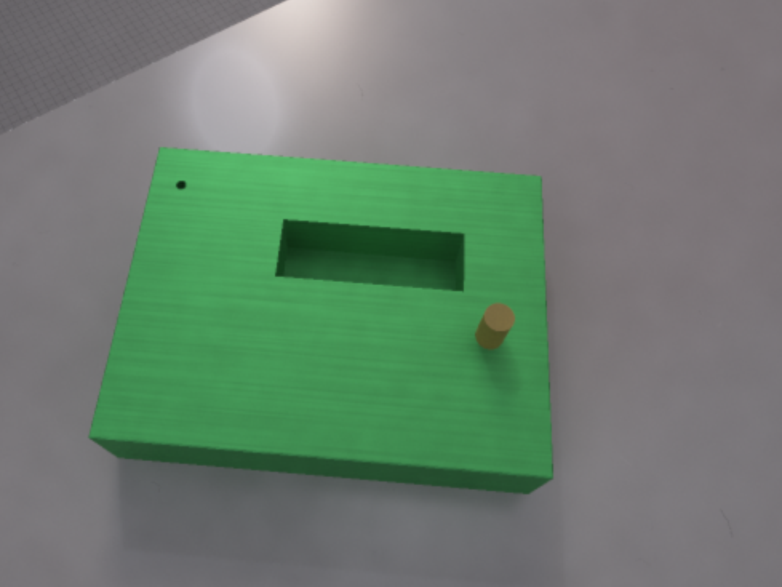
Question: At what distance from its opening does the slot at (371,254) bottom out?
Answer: Approximately 2.3 cm

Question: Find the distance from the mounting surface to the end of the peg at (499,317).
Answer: Approximately 1.7 cm

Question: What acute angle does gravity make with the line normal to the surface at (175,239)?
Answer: Approximately 0 degrees

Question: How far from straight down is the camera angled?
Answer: Approximately 25 degrees

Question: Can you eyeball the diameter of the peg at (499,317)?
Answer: Approximately 1.0 cm

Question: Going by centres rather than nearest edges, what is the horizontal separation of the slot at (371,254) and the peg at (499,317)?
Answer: Approximately 5.2 cm

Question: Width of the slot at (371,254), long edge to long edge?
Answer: Approximately 2.4 cm

